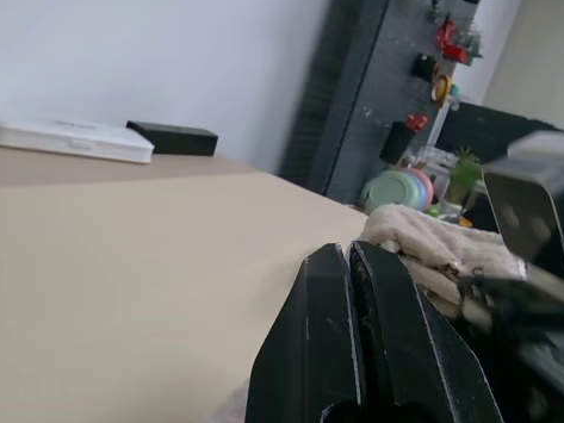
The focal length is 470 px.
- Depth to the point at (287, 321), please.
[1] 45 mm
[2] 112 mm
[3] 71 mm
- 3
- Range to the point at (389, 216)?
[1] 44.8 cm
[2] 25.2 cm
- 1
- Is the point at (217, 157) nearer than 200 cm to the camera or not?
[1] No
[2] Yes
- 2
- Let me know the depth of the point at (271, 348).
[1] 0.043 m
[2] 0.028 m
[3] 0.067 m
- 3
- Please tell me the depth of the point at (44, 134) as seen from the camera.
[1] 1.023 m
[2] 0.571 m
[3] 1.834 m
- 2
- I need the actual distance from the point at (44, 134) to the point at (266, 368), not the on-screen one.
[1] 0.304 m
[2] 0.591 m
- 2
